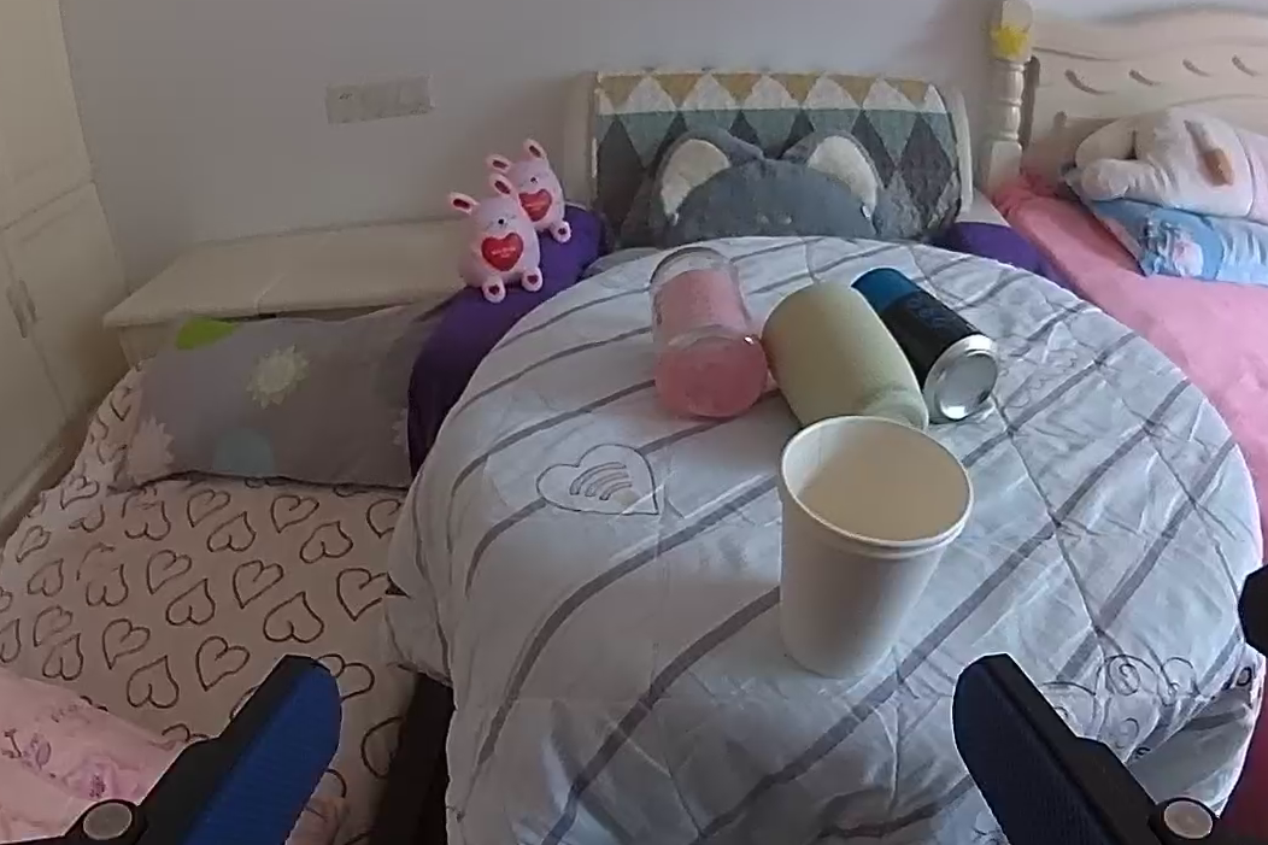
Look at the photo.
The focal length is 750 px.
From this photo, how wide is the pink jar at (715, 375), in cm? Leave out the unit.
5.9
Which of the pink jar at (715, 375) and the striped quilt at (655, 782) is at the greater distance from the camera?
pink jar
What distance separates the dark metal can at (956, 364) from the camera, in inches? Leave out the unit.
16.7
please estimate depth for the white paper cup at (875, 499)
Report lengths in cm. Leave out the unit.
27.7
